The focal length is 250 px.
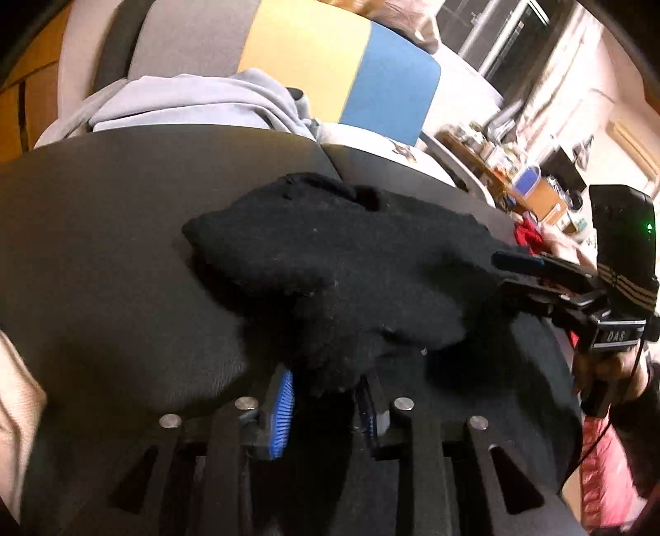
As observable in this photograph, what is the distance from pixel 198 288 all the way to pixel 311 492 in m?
0.13

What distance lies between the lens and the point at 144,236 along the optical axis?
148mm

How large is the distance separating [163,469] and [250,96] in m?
0.69

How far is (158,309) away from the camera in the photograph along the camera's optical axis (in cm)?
12.5

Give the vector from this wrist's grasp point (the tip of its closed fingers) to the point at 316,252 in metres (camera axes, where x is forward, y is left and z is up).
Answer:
(0.016, 0.005, 0.054)

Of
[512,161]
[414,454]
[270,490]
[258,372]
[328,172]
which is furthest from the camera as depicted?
[512,161]

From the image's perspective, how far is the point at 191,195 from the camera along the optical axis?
0.615ft

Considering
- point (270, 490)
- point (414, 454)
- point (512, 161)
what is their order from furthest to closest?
point (512, 161)
point (270, 490)
point (414, 454)

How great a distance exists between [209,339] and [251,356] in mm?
25

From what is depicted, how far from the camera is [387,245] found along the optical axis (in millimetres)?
178

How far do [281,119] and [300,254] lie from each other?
58.2 cm

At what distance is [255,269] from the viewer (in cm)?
12.6

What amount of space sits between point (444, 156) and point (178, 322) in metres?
1.03

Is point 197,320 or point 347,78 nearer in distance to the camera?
point 197,320

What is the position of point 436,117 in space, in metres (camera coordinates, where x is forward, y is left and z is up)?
(1.091, -0.627, 0.946)

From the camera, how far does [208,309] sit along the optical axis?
0.14 meters

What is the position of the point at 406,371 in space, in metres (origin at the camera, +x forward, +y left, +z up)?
(0.142, -0.049, -0.051)

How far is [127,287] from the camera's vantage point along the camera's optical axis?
0.404ft

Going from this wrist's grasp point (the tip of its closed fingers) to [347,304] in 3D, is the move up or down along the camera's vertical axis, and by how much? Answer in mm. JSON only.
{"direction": "up", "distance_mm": 26}

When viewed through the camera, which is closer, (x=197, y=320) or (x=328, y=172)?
(x=197, y=320)

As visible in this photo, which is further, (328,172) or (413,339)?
(328,172)

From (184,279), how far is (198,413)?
0.08 m

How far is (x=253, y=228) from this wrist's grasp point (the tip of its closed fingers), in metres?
0.08

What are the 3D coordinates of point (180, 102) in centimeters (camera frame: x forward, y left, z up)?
(39.2, 32.4, 41.4)

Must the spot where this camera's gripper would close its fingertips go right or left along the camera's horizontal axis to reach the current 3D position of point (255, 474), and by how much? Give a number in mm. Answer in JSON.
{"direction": "left", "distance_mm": 33}

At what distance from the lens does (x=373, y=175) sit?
0.33 m

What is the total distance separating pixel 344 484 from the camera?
0.10m
